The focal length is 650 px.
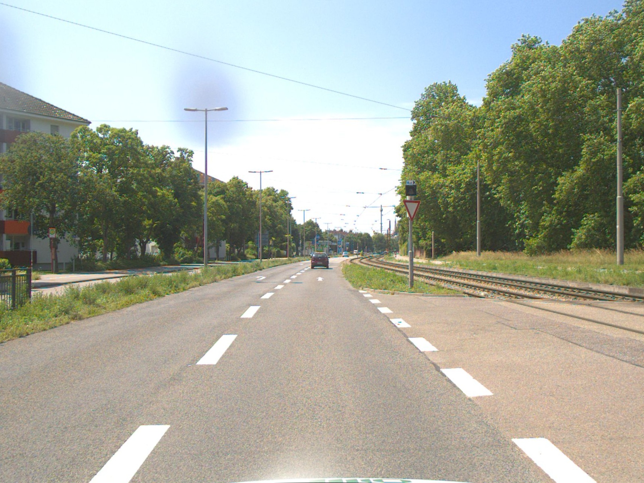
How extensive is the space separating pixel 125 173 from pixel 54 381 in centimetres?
5790

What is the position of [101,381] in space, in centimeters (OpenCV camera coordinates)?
(-258, 157, 764)

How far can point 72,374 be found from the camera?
801cm

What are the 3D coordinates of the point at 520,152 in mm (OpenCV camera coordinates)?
(18009, -7654, 58757)

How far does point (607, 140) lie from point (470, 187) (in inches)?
782

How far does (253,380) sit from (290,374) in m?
0.51

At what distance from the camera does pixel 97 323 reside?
1409 cm

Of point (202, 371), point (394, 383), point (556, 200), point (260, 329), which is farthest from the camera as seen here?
point (556, 200)

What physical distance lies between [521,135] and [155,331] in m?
54.0

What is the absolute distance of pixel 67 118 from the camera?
215 ft

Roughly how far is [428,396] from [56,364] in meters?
5.12

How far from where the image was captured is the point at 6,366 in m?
8.74

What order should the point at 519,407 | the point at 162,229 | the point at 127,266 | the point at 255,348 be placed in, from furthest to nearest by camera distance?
the point at 162,229, the point at 127,266, the point at 255,348, the point at 519,407

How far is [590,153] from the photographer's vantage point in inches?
2066

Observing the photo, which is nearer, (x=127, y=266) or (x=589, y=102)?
(x=589, y=102)

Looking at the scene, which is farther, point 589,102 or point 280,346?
point 589,102

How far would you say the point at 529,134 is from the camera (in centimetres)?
5873

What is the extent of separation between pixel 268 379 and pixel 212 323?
6.65 metres

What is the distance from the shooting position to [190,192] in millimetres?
76099

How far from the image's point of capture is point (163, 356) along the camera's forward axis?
9476 mm

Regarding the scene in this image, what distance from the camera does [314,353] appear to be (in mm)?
9646

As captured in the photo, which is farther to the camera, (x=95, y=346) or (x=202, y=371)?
(x=95, y=346)

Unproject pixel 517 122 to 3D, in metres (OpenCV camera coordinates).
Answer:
(17.89, -10.41, 59.51)
